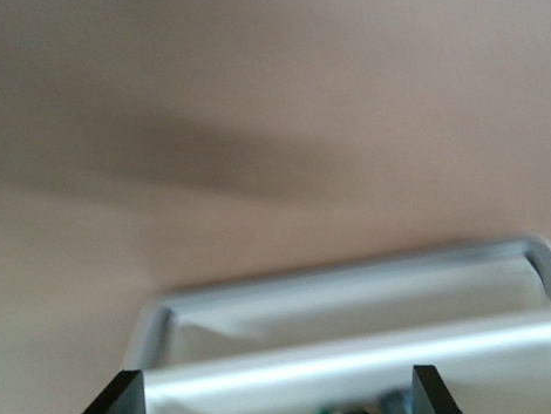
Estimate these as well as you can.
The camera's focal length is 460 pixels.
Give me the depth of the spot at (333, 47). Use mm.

Around 236 mm.

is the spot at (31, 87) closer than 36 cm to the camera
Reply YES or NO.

YES.

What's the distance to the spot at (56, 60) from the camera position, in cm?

Around 24.8 cm.

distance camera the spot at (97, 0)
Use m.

Around 0.230 m.

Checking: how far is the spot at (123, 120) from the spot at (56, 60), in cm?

Around 4.4 cm.

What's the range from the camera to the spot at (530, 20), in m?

Around 0.222 m.

